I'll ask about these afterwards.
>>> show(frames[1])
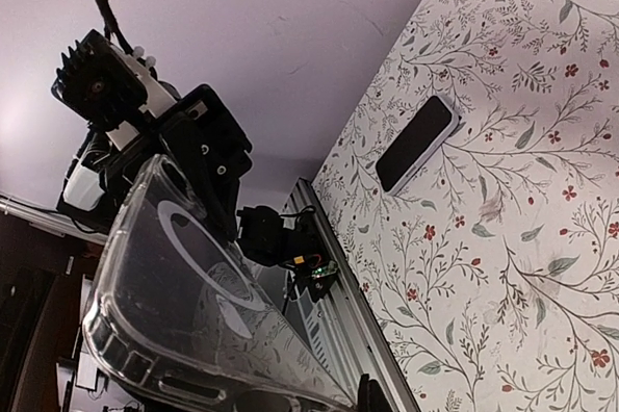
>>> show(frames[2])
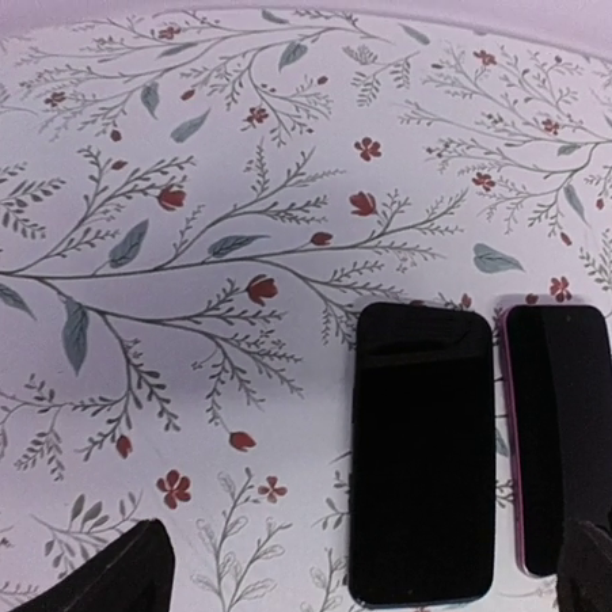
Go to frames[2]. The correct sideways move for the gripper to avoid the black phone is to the left.
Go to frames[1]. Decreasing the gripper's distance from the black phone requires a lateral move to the right.
